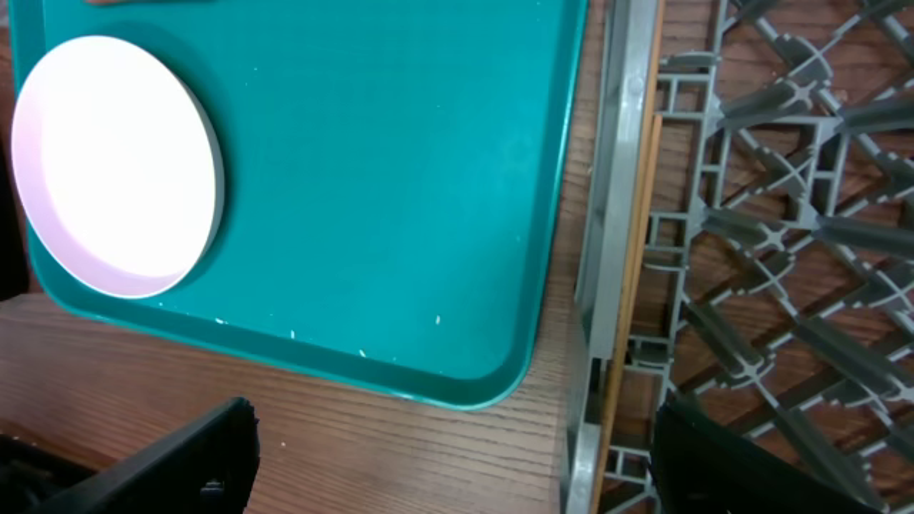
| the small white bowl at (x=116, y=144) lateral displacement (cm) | 25.6 left |
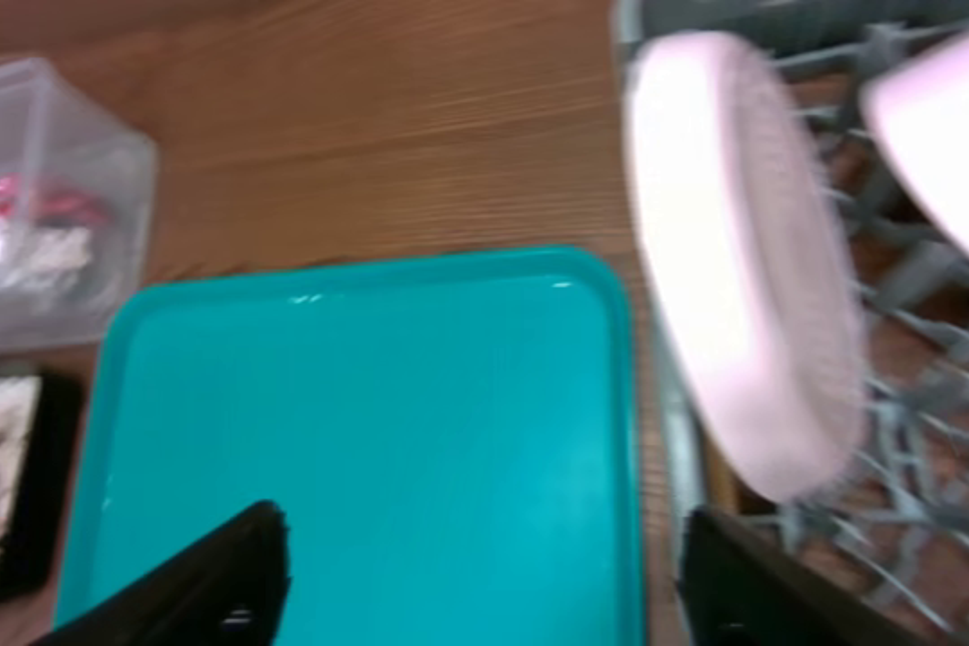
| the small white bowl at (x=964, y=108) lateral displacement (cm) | 17.5 right |
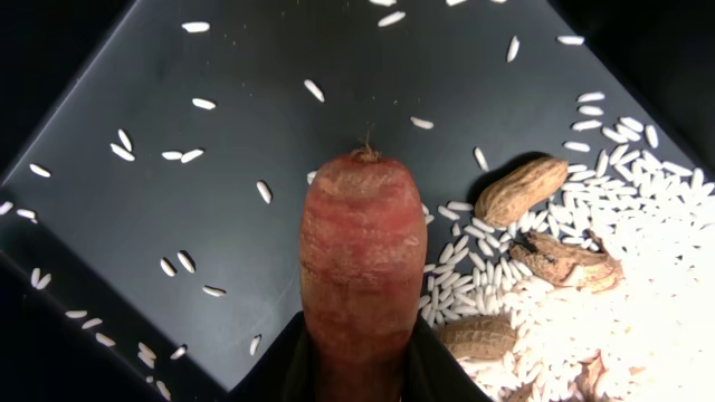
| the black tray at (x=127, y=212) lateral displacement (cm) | 7.0 left |
